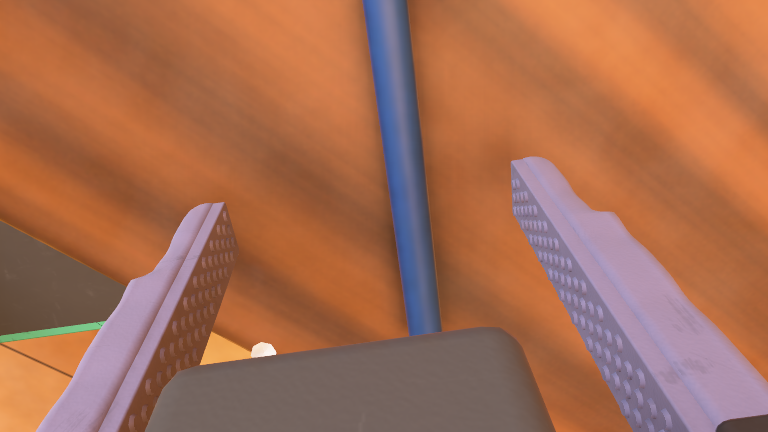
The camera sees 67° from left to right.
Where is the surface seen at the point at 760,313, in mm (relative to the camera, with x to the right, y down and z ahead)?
(139, 36, 215)

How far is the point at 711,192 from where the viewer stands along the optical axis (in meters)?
0.191

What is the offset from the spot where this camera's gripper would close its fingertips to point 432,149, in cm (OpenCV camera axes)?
(1.9, -1.8, 1.2)

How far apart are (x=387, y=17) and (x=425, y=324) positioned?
0.100 meters

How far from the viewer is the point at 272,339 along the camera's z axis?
21.1 cm

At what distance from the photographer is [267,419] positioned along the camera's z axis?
0.044 m

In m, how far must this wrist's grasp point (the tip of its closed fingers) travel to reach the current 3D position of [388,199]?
0.020

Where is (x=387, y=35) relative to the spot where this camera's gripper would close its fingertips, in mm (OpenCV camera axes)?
(5, -45, -15)

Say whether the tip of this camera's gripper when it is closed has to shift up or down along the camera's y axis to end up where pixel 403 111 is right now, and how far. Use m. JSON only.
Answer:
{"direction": "up", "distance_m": 0.027}

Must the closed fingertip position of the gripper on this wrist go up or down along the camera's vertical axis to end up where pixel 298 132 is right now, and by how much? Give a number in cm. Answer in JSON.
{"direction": "up", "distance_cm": 2.3}

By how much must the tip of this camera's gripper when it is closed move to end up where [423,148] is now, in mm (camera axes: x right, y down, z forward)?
(15, -17, 5)

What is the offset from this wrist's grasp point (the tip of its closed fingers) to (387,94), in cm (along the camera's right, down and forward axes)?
(0.5, -3.1, -0.8)

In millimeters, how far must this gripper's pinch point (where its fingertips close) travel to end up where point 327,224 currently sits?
27

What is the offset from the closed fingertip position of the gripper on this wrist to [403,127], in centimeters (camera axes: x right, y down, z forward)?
(0.9, -2.2, -0.4)

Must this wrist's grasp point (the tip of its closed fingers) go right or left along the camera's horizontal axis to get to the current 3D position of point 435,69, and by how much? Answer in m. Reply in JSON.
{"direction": "right", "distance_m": 0.019}

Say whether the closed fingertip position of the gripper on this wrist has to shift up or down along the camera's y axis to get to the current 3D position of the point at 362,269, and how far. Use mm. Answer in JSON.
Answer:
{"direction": "down", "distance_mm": 21}

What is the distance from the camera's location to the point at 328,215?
189 millimetres

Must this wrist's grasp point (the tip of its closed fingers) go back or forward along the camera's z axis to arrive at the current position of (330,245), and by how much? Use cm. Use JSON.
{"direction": "forward", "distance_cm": 2.6}
